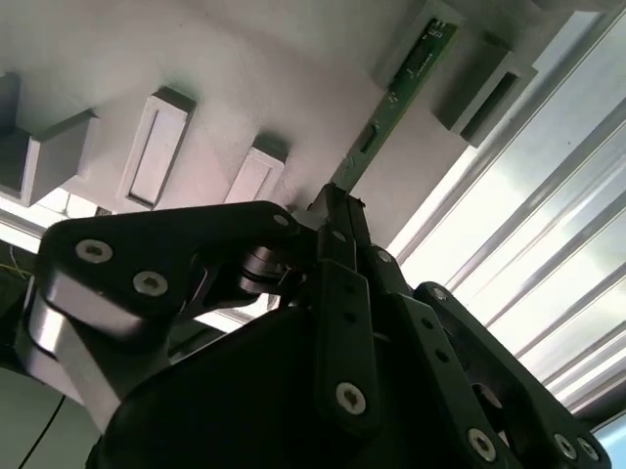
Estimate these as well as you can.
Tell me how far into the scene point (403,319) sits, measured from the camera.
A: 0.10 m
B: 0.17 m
A
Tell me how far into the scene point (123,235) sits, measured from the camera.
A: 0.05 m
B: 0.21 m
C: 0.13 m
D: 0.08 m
D
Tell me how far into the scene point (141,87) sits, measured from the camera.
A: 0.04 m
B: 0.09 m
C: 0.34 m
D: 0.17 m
D
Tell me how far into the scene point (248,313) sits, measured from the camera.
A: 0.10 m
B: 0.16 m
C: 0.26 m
C
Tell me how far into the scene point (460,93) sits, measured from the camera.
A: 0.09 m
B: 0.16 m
B
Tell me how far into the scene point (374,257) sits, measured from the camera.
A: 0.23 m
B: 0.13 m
B
